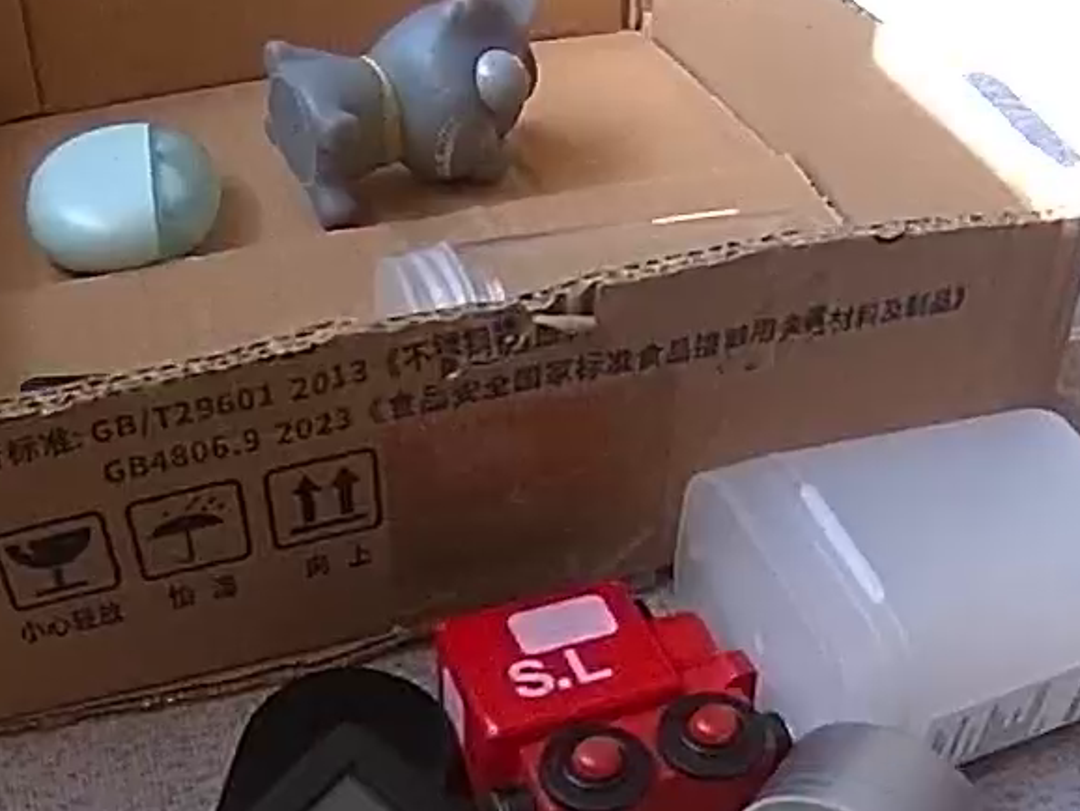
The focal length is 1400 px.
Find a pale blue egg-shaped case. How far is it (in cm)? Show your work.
Pixel: (124, 202)
Edge pixels: (25, 212), (217, 180)
Size in pixels = √((217 − 25)² + (212 − 180)²) = 195 px
Real size ≈ 5.1 cm
Distance = focal length × real size ÷ size in pixels = 1400 × 5.1 ÷ 195 = 36.6 cm
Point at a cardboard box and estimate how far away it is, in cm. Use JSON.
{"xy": [441, 501], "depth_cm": 25.4}
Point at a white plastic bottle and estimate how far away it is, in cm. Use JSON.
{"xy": [937, 576], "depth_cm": 23.4}
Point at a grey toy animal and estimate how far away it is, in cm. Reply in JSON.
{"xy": [404, 109], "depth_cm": 35.1}
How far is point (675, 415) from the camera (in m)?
0.256
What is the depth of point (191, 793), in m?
0.258
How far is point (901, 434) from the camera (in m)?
0.266
